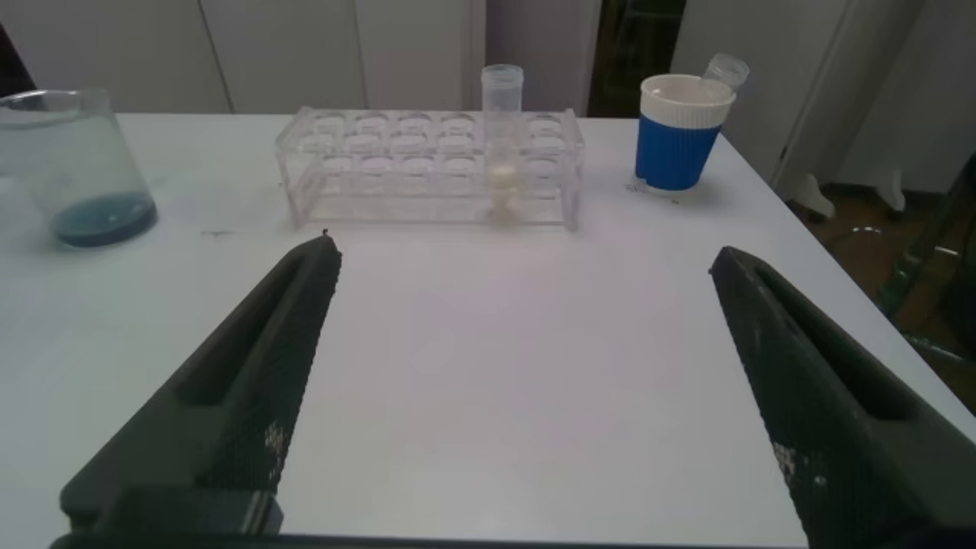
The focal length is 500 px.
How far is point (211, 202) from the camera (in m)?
0.448
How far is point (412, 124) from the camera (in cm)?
42.2
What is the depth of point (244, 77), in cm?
135.6
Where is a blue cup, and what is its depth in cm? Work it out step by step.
Position in the image: (687, 101)
Edge pixels: (681, 191), (688, 75)
Size in the image = √((688 - 681)² + (191 - 75)²) = 116 px
Physical size ≈ 10.4 cm
Depth = focal length · physical size / size in the image = 500 · 10.4 / 116 = 44.8 cm
